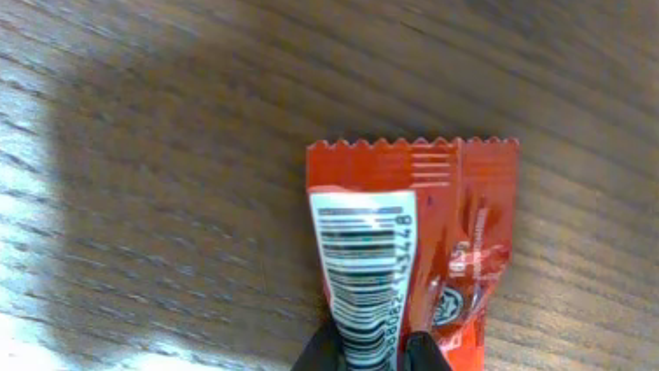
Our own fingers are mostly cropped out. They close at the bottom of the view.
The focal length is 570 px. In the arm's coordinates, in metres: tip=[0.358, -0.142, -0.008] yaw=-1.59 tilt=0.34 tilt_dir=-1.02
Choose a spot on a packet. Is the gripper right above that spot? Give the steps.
Packet: pixel (413, 202)
Spot straight below the gripper: (371, 362)
Offset right in the image ≈ 0.004 m
Offset up in the image ≈ 0.030 m
Image right, in the arm's axes = (cos(yaw), sin(yaw)) = (cos(-1.59), sin(-1.59)) = (-0.019, -1.000)
Image up, in the arm's axes = (-sin(yaw), cos(yaw)) = (1.000, -0.019)
Move = offset right × image right + offset up × image up = 0.004 × (-0.019, -1.000) + 0.030 × (1.000, -0.019) = (0.030, -0.005) m
Target = tip + move = (0.358, -0.142) + (0.030, -0.005) = (0.388, -0.147) m
Length of the move = √(0.030² + (-0.005)²) = 0.030 m
Lined up (within 0.02 m)? 0.030 ≥ 0.02, so no
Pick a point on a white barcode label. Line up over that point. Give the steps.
White barcode label: pixel (366, 224)
Spot straight below the gripper: (371, 362)
Offset right in the image ≈ -0.003 m
Offset up in the image ≈ 0.028 m
Image right, in the arm's axes = (cos(yaw), sin(yaw)) = (cos(-1.59), sin(-1.59)) = (-0.019, -1.000)
Image up, in the arm's axes = (-sin(yaw), cos(yaw)) = (1.000, -0.019)
Move = offset right × image right + offset up × image up = -0.003 × (-0.019, -1.000) + 0.028 × (1.000, -0.019) = (0.028, 0.002) m
Target = tip + move = (0.358, -0.142) + (0.028, 0.002) = (0.386, -0.140) m
Length of the move = √(0.028² + 0.002²) = 0.028 m
Already lined up (within 0.02 m)? 0.028 ≥ 0.02, so no
